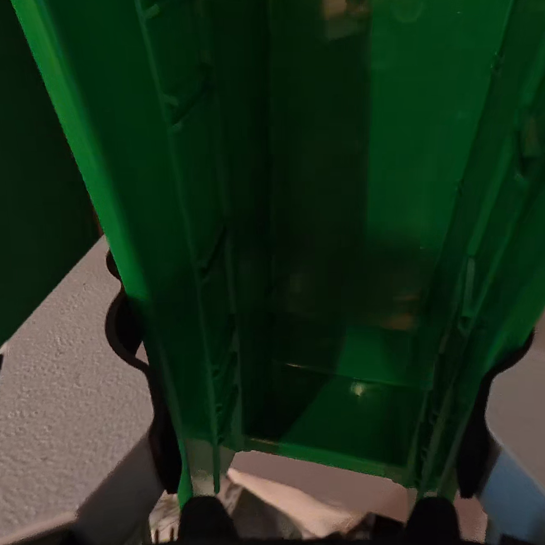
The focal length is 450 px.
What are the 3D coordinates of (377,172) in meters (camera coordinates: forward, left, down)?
(0.164, -0.040, -0.038)

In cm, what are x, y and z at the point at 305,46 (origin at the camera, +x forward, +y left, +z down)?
(14.7, -1.2, -7.5)

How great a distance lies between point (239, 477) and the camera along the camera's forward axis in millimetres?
480

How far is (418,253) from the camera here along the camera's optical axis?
178 mm

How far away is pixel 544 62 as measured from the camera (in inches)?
3.73

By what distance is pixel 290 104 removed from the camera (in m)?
0.159

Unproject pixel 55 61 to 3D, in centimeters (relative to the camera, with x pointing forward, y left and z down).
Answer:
(7.2, 3.3, -3.3)

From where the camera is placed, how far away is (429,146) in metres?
0.152

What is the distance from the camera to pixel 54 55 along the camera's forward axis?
0.072 m

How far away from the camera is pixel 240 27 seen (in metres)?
0.127

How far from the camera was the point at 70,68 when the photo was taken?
74mm

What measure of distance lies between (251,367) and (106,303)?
0.104 meters

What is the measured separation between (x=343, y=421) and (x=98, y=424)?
160 mm

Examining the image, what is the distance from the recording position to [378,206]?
172 millimetres
